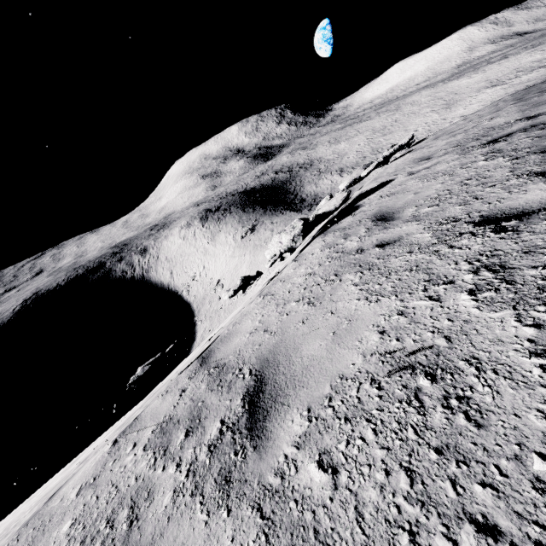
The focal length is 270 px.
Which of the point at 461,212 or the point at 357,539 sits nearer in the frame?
the point at 357,539

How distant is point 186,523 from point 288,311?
93.4 inches

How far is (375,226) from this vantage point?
16.2 feet

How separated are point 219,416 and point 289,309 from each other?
5.47 ft

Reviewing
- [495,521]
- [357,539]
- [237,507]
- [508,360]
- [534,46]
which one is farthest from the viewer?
[534,46]

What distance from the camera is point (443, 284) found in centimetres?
247

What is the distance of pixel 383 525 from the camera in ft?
4.01

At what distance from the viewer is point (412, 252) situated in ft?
10.9

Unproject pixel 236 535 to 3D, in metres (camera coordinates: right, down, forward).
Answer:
(-0.20, 1.46, 1.52)

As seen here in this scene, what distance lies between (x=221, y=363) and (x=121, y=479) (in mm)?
1404

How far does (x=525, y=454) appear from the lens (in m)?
1.18

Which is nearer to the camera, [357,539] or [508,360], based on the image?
[357,539]

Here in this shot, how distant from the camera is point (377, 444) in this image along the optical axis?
1548 millimetres

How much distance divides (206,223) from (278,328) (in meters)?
71.4

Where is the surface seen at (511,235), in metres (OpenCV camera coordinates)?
(2.24, -0.35, 2.56)

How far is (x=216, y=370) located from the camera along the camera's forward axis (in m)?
3.35

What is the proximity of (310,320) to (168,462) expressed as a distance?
191cm

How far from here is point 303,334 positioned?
300 centimetres

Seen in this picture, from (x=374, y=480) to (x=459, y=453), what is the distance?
430mm

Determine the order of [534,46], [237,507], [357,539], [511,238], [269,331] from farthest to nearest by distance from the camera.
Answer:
[534,46]
[269,331]
[511,238]
[237,507]
[357,539]

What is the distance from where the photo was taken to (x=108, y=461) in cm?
276

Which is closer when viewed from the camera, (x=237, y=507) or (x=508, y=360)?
(x=508, y=360)

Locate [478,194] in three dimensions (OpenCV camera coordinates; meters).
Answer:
(2.84, -1.09, 3.78)
